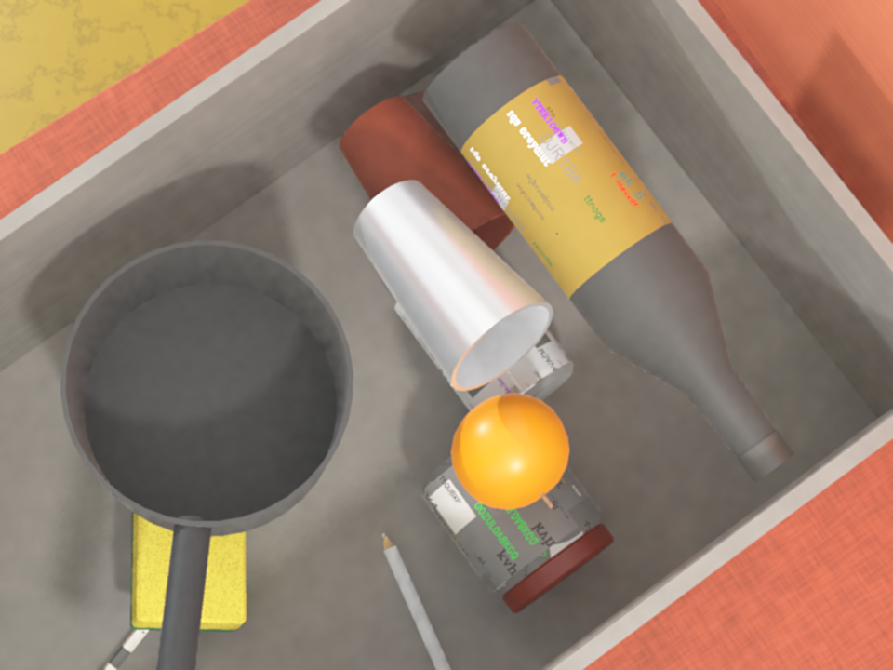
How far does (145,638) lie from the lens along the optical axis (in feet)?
3.93

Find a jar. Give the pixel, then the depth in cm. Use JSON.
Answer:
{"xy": [519, 535], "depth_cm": 112.1}

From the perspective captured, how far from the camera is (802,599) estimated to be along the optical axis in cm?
120.1

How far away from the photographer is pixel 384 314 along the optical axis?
1.24 metres

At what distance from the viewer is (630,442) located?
122.0 cm

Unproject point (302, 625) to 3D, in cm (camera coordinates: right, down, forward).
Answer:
(-9.6, 19.4, 119.8)

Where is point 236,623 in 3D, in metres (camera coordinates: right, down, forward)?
(-0.135, 0.186, 1.154)

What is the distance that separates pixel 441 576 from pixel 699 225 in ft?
0.99

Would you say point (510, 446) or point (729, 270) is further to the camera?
point (729, 270)

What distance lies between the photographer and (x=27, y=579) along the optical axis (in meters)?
1.21

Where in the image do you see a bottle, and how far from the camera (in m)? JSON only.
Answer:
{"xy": [598, 231], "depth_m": 1.031}

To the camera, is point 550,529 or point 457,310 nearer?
point 457,310

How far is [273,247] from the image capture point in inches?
49.16

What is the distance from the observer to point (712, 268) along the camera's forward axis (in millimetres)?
1243

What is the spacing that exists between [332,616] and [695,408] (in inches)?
11.15

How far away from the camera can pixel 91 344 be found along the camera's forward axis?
1104 millimetres

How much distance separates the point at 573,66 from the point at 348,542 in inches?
14.60

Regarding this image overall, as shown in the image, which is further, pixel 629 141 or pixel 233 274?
pixel 629 141

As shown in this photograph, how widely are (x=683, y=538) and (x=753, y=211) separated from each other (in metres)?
0.22
